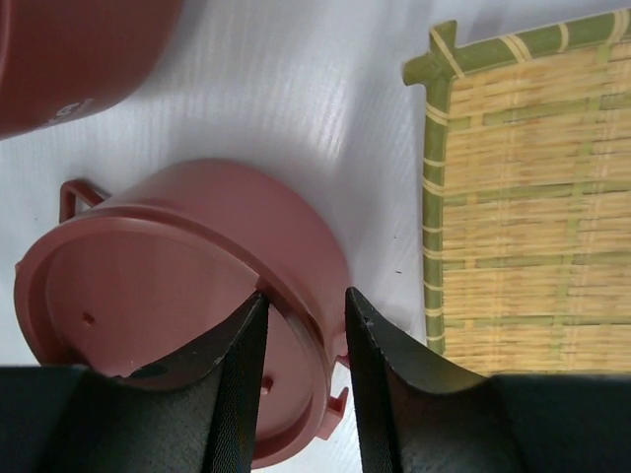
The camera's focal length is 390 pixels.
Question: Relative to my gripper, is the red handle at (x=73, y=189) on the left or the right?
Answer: left

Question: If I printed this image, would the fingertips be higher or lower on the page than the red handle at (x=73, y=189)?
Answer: lower

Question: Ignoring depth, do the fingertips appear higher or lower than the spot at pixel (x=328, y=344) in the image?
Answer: higher

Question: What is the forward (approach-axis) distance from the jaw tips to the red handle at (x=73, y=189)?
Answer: 3.2 in

